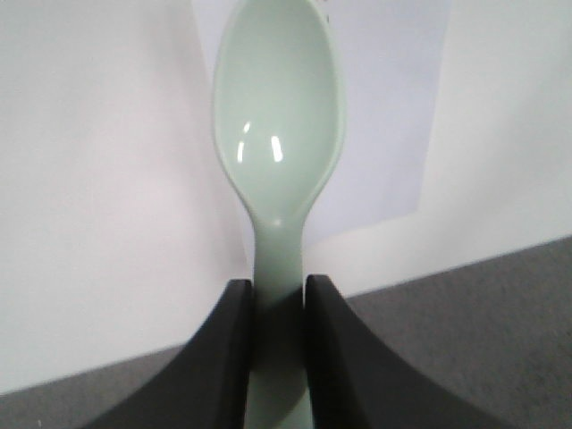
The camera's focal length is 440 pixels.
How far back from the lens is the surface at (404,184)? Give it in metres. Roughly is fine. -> 0.49 m
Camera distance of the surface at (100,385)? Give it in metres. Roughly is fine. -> 0.53 m
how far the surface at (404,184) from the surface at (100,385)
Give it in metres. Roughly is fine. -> 0.42 m
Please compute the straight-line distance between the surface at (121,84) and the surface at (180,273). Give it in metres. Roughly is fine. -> 0.23 m
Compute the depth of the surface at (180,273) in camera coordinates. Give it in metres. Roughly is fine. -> 0.50 m
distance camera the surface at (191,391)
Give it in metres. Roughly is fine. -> 0.07 m
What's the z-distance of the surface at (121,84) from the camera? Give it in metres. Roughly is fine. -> 0.35 m
